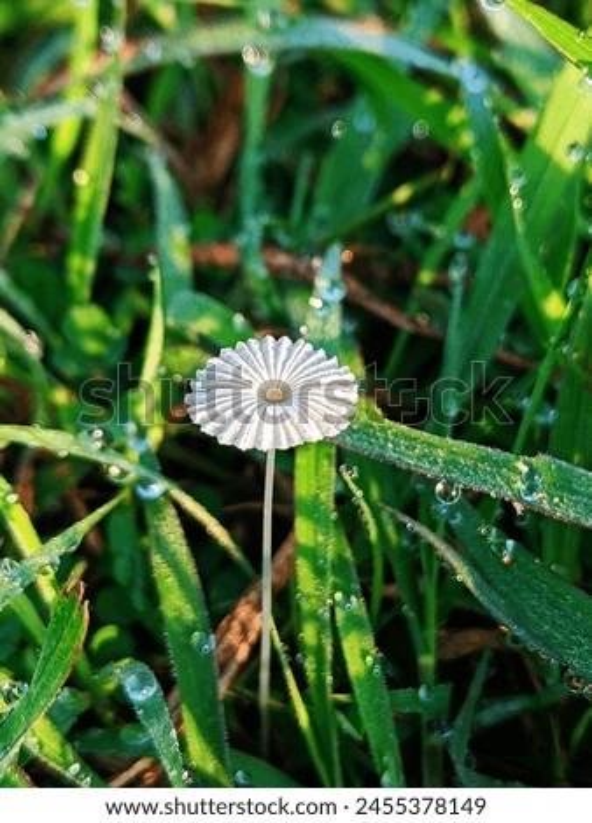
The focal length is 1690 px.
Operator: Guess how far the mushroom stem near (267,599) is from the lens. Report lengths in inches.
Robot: I'd estimate 7.8 in.
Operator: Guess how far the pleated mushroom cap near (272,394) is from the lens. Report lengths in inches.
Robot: I'd estimate 7.4 in.
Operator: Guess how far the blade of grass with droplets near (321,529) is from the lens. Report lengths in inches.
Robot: I'd estimate 8.1 in.
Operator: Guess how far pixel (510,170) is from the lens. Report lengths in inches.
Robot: I'd estimate 9.2 in.
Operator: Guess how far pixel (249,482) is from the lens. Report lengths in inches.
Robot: I'd estimate 9.3 in.
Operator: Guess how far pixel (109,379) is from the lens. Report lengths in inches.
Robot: I'd estimate 9.7 in.
